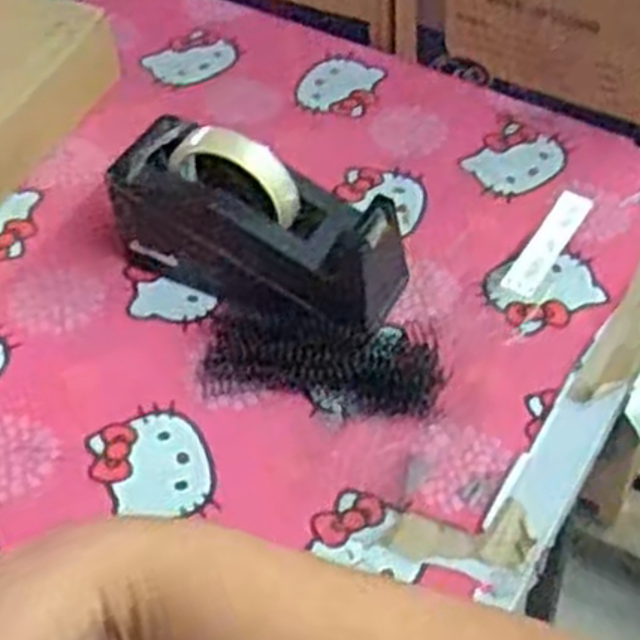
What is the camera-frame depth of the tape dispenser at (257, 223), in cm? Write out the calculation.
Edges: (110, 165), (401, 293)
Actual size parallel to the image plane ≈ 22.2 cm
Apparent size = √((401 - 110)² + (293 - 165)²) = 318 px
Focal length ≈ 1070 px
Distance from the camera = focal length · actual size / apparent size = 1070 · 22.2 / 318 = 74.7 cm
